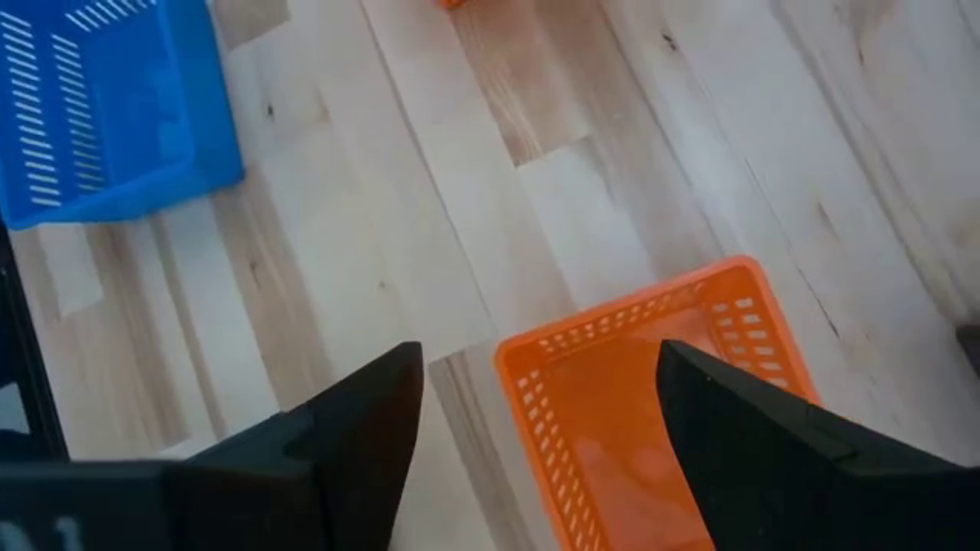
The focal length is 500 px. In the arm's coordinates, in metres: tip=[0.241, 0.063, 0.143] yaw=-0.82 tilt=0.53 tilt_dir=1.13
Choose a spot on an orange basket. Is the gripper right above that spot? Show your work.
Orange basket: at (576, 366)
Where the gripper would land: (579, 353)
Gap right in the image ≈ -0.002 m
Gap up in the image ≈ -0.006 m
Image right, in the arm's axes = (cos(yaw), sin(yaw)) = (cos(-0.82), sin(-0.82)) = (0.682, -0.731)
Image up, in the arm's axes = (-sin(yaw), cos(yaw)) = (0.731, 0.682)
Move = gap right · image right + gap up · image up = -0.002 · (0.682, -0.731) + (-0.006) · (0.731, 0.682) = (-0.006, -0.003) m
Goal = tip + move = (0.241, 0.063) + (-0.006, -0.003) = (0.235, 0.060) m
Length of the move = √((-0.006)² + (-0.003)²) = 0.007 m
Lined up (within 0.02 m)? 0.007 < 0.02, so yes
